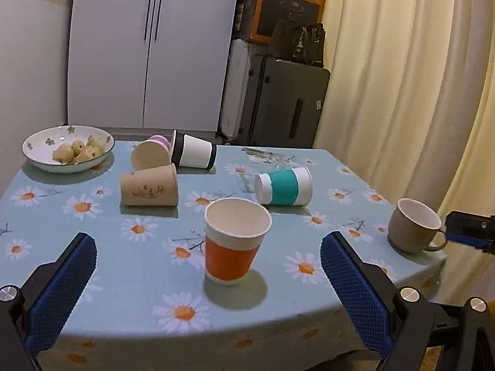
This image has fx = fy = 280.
Input: Give me the depth of the tan cup @ 154,186.
(A) 7.7 inches
(B) 16.3 inches
Output: (B) 16.3 inches
Input: Check the length of the tan cup @ 154,186.
(A) 0.4 inches
(B) 1.7 inches
(C) 3.4 inches
(D) 0.8 inches
Output: (C) 3.4 inches
Input: The orange-banded paper cup @ 237,223 — how wide is it in reality?
(A) 2.4 inches
(B) 0.7 inches
(C) 1.0 inches
(D) 1.6 inches
Output: (A) 2.4 inches
Input: width check, the teal-banded cup @ 286,186 vs 5 inches: is it wider
(A) No
(B) Yes
Output: (A) No
Input: If you measured straight from the tan cup @ 154,186 to the orange-banded paper cup @ 237,223 with a ruler, what would you get?
(A) 11.9 inches
(B) 3.2 inches
(C) 6.1 inches
(D) 23.0 inches
Output: (C) 6.1 inches
Input: How far should the jaws open to grab the tan cup @ 154,186?
(A) 2.2 inches
(B) 1.0 inches
Output: (A) 2.2 inches
